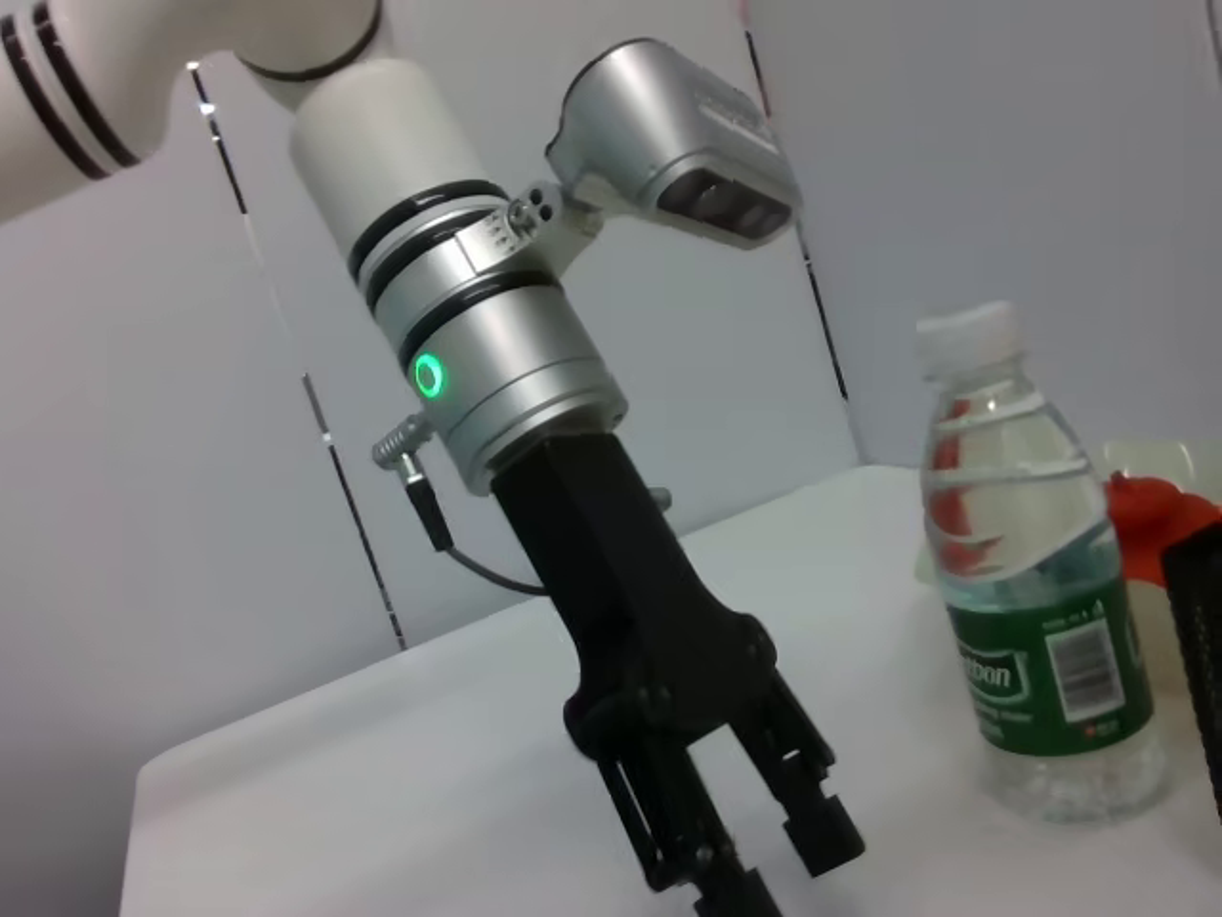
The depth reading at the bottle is 37.8 cm.
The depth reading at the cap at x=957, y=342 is 37.7 cm.
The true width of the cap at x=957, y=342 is 1.9 cm.
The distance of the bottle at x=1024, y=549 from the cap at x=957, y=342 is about 7.0 cm.
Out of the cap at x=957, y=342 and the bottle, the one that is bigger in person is the bottle.
